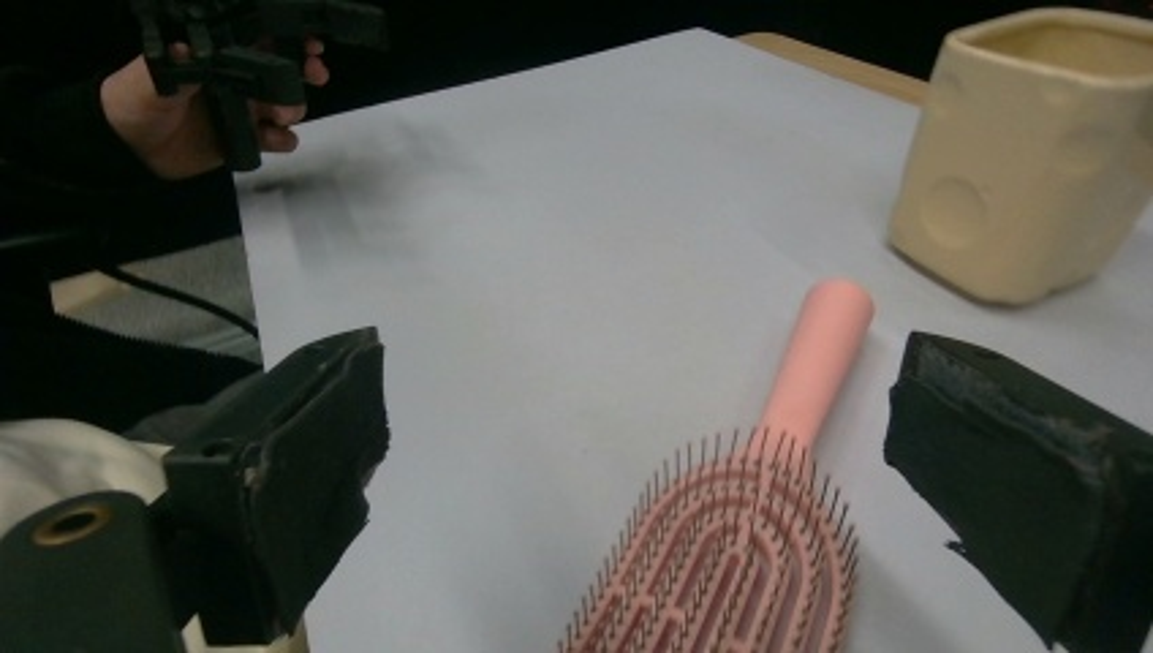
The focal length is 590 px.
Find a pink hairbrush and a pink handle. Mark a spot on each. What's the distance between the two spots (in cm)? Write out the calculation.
Pink hairbrush: pixel (727, 578), depth ≈ 18.9 cm
Pink handle: pixel (833, 319), depth ≈ 24.9 cm
Difference across the image ≈ 10.3 cm
Depth difference = 24.9 - 18.9 = 6.0 cm
Total distance = √(difference across the image² + depth difference²) = √(10.3² + 6.0²) = 11.9 cm
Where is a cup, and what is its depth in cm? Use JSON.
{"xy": [1026, 186], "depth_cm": 24.4}
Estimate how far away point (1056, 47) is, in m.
0.282
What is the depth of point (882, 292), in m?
0.302
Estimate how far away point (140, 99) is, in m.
0.347
